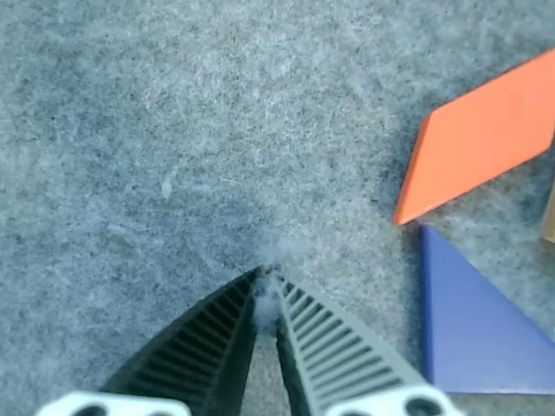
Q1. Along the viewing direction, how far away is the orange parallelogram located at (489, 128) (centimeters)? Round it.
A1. 12 centimeters from the camera.

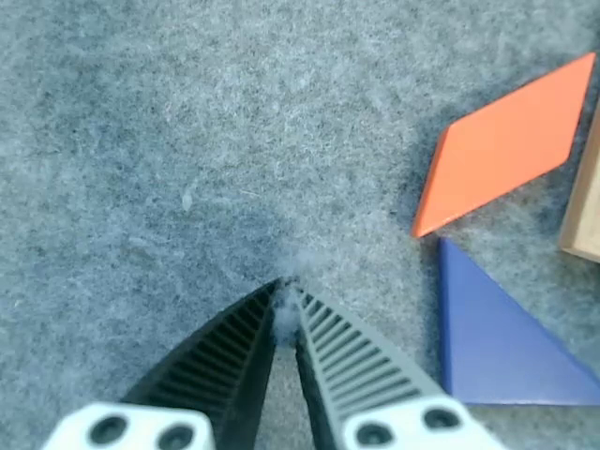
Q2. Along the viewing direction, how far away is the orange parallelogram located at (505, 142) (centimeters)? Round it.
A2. 12 centimeters from the camera.

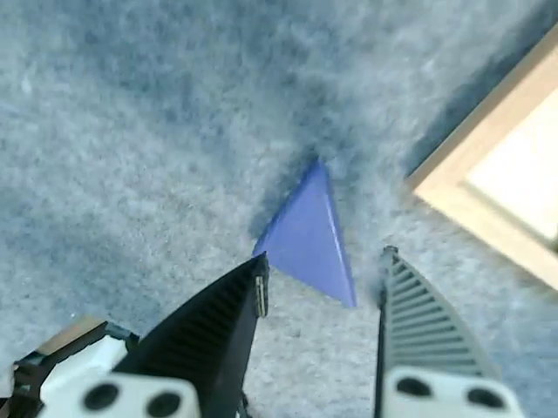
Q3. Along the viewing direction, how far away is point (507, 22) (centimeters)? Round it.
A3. 11 centimeters from the camera.

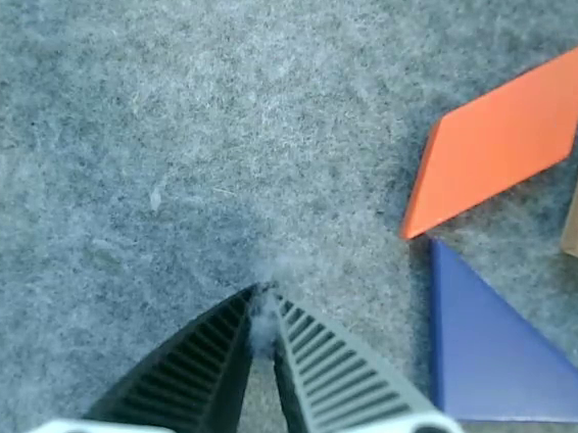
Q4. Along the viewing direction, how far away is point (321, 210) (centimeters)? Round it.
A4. 13 centimeters from the camera.

